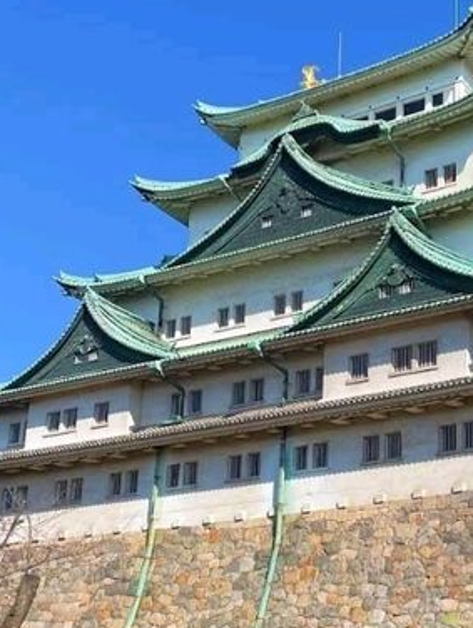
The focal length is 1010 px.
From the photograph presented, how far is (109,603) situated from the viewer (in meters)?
26.9

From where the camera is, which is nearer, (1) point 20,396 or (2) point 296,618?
(2) point 296,618

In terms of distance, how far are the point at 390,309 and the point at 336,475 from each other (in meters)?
4.21

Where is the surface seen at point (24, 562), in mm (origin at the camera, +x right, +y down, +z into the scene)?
(-6139, 7204, 29390)

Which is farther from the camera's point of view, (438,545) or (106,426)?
(106,426)

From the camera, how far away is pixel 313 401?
25239mm

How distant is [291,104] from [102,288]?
29.7 feet

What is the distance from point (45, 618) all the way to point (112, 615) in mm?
2650

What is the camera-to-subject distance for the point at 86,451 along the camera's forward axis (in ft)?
95.7

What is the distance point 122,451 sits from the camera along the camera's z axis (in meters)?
28.7

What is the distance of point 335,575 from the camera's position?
74.9ft

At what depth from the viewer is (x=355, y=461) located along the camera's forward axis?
24.0m

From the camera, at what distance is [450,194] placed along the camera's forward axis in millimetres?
26429

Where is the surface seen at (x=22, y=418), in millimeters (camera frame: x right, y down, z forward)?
(-6838, 3384, 32959)

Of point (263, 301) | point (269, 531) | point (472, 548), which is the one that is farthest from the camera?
point (263, 301)

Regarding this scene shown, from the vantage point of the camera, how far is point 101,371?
3034 cm

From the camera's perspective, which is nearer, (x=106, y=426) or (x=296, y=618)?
(x=296, y=618)

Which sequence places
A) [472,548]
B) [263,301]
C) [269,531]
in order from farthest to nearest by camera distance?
[263,301]
[269,531]
[472,548]

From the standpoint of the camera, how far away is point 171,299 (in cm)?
3263

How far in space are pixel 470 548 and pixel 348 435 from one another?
4.58 m

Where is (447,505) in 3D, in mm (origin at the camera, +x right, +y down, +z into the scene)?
(4673, 4245, 21872)

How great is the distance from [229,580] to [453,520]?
629 cm

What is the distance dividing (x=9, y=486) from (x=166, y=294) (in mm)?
7759
